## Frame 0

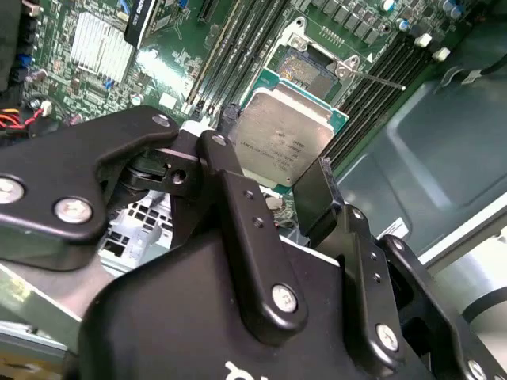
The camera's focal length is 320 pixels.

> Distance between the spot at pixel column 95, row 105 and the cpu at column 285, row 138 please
0.226m
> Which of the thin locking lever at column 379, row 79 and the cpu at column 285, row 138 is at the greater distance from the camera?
The thin locking lever
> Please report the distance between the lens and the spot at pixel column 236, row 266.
0.071m
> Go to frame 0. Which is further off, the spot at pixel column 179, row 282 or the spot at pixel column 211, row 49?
The spot at pixel column 211, row 49
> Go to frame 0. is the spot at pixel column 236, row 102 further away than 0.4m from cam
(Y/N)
N
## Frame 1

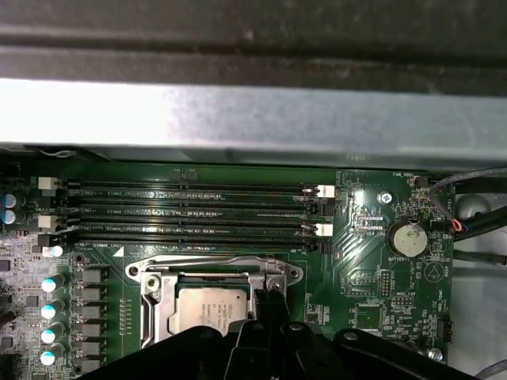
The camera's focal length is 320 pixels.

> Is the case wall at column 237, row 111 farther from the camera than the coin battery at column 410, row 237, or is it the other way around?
The coin battery
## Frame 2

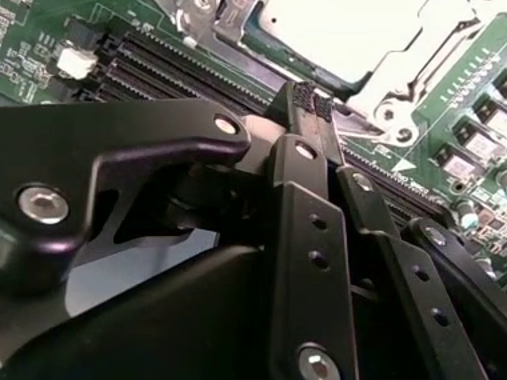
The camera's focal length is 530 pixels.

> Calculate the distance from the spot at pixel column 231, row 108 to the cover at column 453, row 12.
0.076m
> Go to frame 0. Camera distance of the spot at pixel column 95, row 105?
0.294m
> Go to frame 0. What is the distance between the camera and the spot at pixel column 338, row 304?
0.083m
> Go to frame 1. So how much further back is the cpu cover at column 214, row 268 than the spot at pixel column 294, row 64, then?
0.148m
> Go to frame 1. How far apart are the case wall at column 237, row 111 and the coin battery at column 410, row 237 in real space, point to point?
0.178m
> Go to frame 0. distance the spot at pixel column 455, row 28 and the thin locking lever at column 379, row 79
0.066m
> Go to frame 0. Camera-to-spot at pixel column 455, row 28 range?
0.246m
